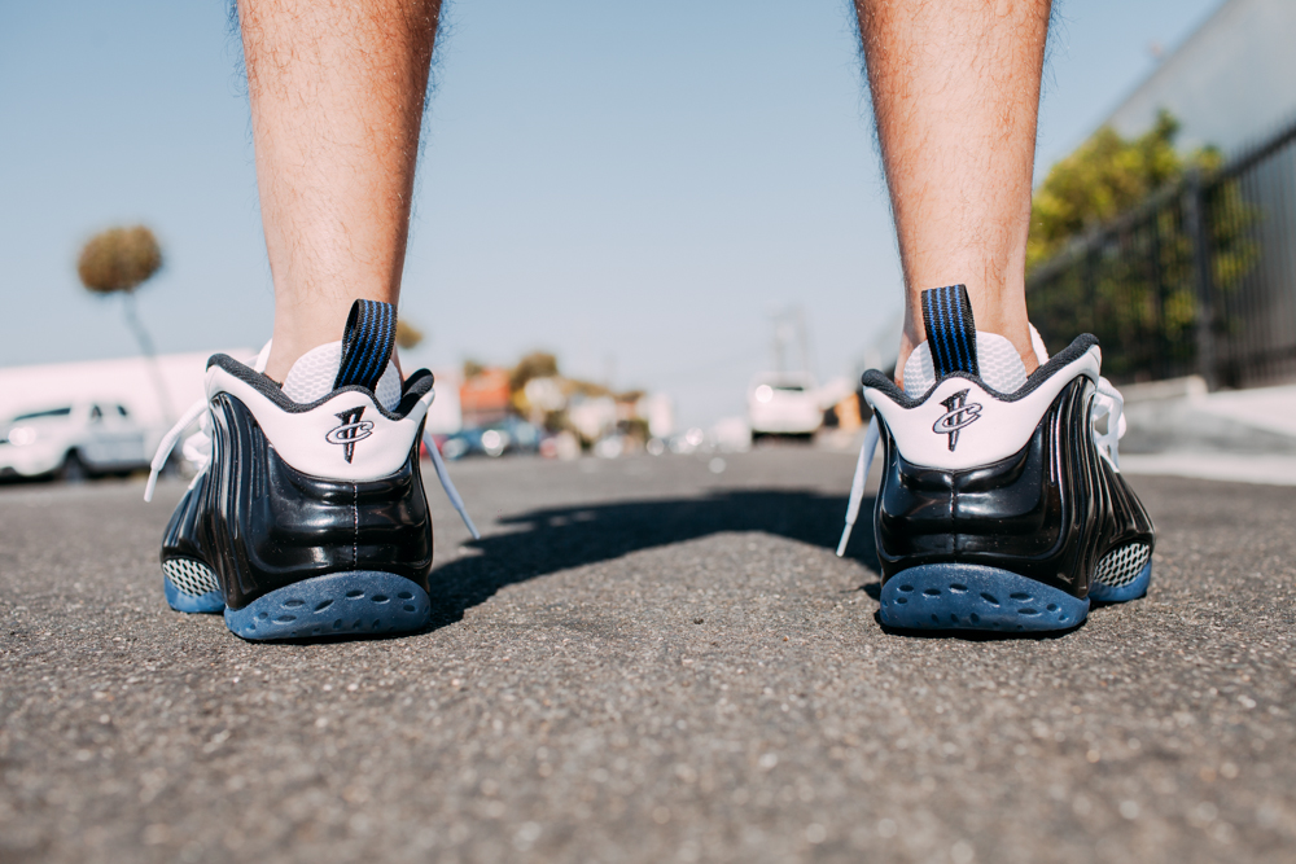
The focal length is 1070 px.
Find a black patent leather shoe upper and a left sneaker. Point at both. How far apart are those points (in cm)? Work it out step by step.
Black patent leather shoe upper: pixel (1015, 505), depth ≈ 43.6 cm
Left sneaker: pixel (309, 495), depth ≈ 44.9 cm
Offset across the image ≈ 29.1 cm
Depth offset = 44.9 − 43.6 = 1.3 cm
Total distance = √(offset across the image² + depth offset²) = √(29.1² + 1.3²) = 29.1 cm
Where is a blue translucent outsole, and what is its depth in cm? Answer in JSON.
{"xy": [975, 600], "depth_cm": 42.3}
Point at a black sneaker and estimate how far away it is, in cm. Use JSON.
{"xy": [998, 485], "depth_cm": 43.8}
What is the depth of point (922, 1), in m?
0.480
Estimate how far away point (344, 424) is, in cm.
45.1
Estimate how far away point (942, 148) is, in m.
0.475
